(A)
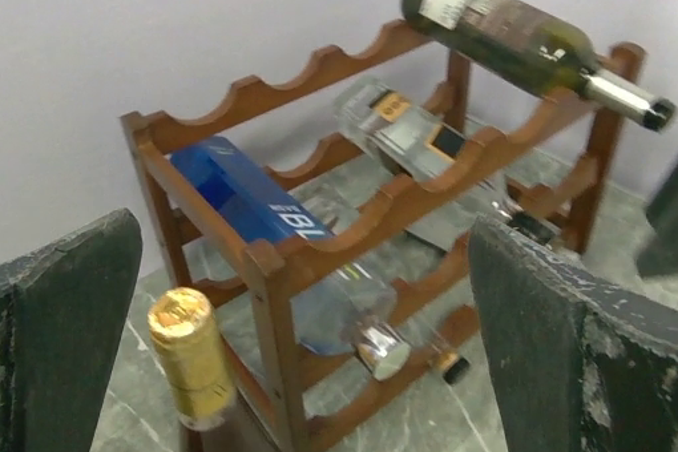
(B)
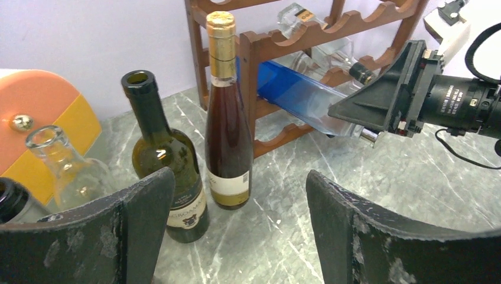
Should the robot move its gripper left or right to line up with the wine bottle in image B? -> left
